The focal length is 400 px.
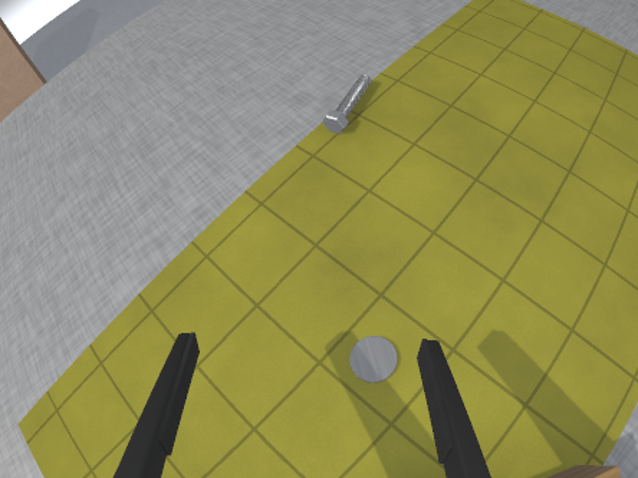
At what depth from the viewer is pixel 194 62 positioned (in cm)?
28.9

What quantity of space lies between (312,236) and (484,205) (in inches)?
3.39

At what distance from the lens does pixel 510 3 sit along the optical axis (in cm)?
27.1

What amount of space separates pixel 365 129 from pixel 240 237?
9.2 cm

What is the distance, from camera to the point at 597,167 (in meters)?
0.18

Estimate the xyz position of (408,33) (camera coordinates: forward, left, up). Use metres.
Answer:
(0.263, -0.067, 0.150)

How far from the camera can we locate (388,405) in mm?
149

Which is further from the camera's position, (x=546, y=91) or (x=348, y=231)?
(x=546, y=91)

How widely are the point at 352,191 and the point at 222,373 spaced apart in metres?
0.11

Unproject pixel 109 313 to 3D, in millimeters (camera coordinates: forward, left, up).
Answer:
(190, 110, -40)

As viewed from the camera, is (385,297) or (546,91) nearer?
(385,297)

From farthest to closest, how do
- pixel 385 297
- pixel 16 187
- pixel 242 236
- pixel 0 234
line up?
pixel 16 187, pixel 0 234, pixel 242 236, pixel 385 297

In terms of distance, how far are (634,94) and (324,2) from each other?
258 millimetres

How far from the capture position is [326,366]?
161 millimetres

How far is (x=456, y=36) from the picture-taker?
0.835ft

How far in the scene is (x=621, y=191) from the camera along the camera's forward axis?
0.574 ft

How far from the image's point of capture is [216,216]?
20.9 centimetres
